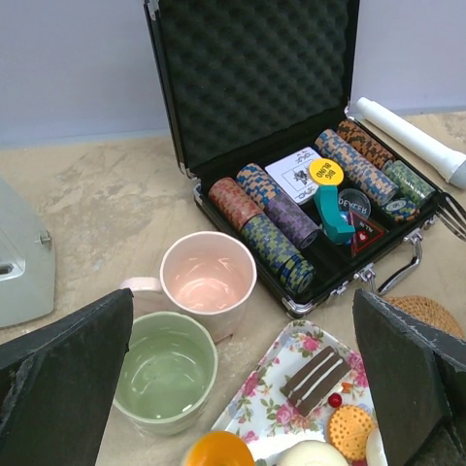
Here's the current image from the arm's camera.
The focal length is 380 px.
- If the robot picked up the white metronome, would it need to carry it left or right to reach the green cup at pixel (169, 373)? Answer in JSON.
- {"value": "right"}
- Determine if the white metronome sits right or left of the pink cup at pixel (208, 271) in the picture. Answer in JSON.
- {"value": "left"}
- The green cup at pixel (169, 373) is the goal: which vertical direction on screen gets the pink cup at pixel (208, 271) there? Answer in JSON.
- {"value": "down"}
